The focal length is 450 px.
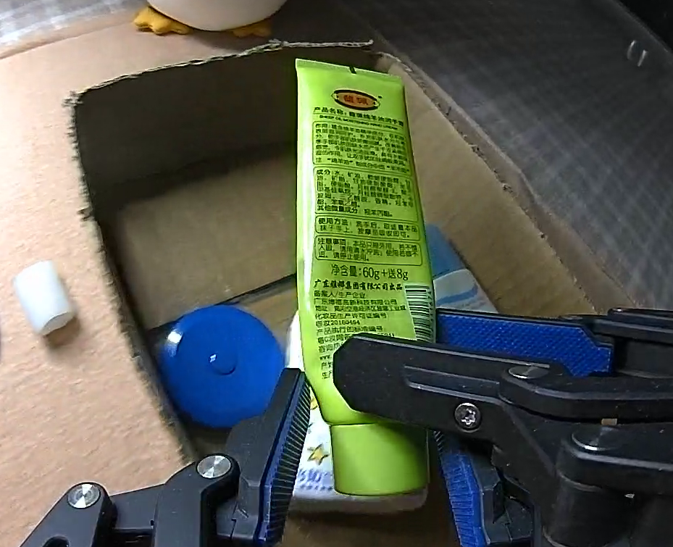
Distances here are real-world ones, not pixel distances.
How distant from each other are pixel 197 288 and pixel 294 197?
7.3 cm

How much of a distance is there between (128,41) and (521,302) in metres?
0.30

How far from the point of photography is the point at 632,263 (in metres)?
0.33

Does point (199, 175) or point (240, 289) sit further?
point (199, 175)

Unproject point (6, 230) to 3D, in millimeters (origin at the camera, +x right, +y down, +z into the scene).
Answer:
(-165, -20, 176)

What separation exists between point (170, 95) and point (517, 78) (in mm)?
374

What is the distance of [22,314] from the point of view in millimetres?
164

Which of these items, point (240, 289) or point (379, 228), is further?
point (240, 289)

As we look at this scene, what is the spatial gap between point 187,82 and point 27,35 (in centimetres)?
19.9

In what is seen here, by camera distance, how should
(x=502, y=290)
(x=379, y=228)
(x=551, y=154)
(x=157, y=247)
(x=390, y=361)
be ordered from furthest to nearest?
(x=551, y=154)
(x=502, y=290)
(x=157, y=247)
(x=379, y=228)
(x=390, y=361)

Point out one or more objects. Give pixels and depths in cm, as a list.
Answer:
- open cardboard box [194, 78]: 18.0 cm
- white cylinder [42, 295]: 16.0 cm
- blue round lid [216, 364]: 16.6 cm
- lime-green cream tube [361, 219]: 13.3 cm

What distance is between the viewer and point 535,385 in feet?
0.21

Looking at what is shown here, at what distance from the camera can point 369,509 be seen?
148 millimetres

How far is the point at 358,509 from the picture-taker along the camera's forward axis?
0.487 ft

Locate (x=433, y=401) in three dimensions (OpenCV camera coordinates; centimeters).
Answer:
(1.8, 2.4, 8.1)

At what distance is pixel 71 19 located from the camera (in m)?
0.26

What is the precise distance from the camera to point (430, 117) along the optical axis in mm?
218

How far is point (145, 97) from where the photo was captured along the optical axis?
0.564 feet
